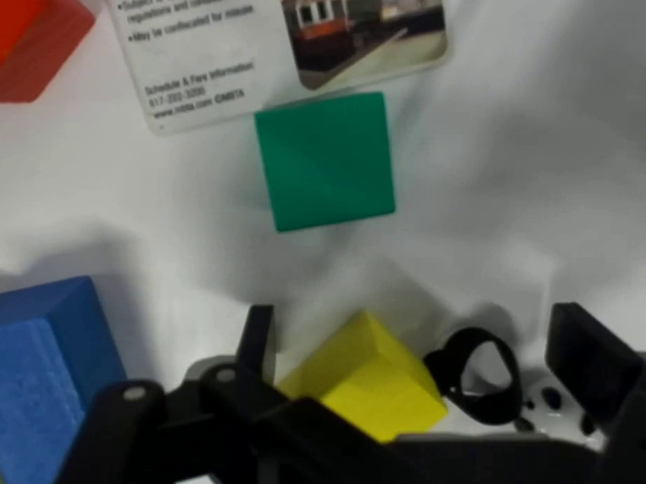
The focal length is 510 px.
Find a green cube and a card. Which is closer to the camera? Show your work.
Green cube: pixel (321, 137), depth ≈ 11.5 cm
Card: pixel (228, 58), depth ≈ 13.6 cm
Depths: 11.5 < 13.6
Closer: green cube
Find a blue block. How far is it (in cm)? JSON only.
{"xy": [29, 353], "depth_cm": 12.7}
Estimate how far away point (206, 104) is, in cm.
13.9
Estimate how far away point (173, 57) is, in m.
0.135
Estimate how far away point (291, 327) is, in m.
0.162
